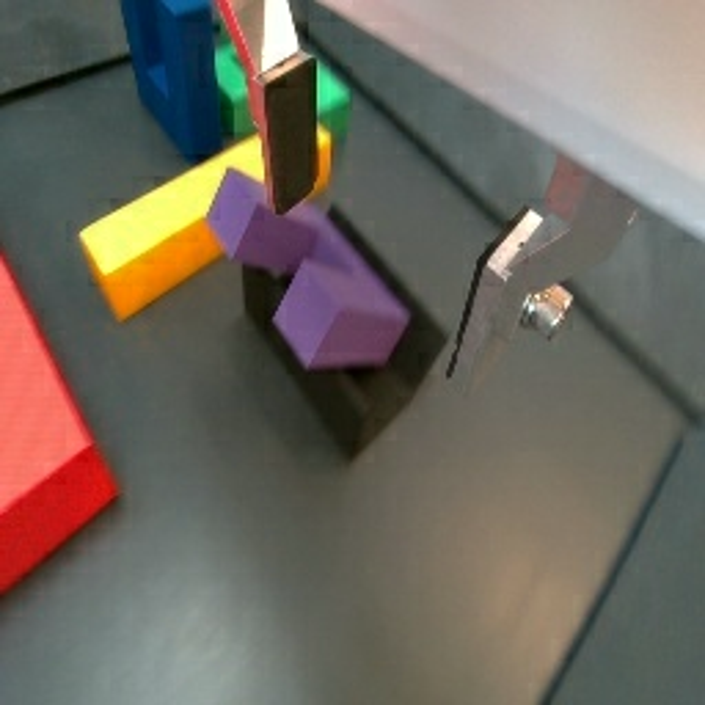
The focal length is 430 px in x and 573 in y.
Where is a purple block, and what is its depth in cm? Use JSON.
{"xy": [238, 216], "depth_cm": 24.4}
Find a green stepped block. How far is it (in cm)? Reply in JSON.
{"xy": [331, 95], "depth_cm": 40.6}
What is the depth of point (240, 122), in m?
0.403
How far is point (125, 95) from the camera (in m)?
0.415
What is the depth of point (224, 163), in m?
0.333
